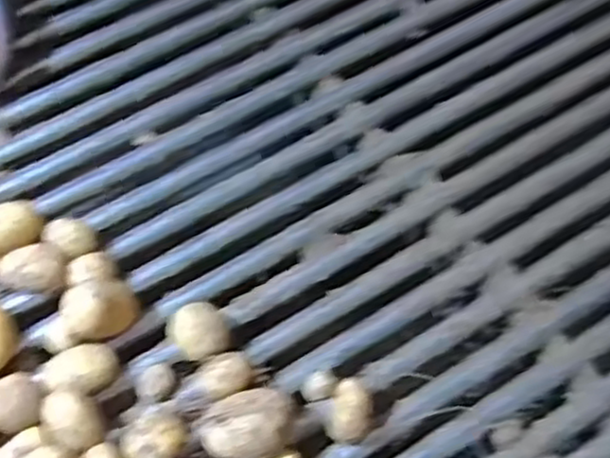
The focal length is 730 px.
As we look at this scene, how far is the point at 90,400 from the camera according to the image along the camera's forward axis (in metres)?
0.457

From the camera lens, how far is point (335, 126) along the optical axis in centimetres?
63.5

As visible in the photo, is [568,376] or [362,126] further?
[362,126]

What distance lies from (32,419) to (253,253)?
0.205m

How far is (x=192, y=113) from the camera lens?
0.616 metres

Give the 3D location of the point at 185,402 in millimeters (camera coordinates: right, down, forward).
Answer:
(-81, 119, 485)

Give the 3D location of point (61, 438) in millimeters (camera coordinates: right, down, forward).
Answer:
(-155, 134, 440)

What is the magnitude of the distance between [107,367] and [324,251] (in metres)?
0.193

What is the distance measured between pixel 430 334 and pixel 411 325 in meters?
0.015

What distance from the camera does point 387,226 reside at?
590 millimetres

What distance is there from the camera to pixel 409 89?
2.159 ft

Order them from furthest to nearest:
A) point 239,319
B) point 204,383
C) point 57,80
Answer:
point 57,80 > point 239,319 > point 204,383

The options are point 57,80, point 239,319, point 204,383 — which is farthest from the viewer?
point 57,80

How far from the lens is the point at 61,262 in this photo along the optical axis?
0.502 meters

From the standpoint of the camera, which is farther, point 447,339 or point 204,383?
point 447,339

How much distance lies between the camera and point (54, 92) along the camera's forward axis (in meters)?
0.603

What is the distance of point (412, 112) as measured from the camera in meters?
0.653

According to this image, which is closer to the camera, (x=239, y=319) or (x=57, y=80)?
(x=239, y=319)

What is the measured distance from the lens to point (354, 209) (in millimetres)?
592

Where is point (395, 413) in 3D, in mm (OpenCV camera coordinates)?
(62, 129, 516)

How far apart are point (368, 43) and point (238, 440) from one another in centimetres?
38.2

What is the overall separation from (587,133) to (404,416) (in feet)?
1.013
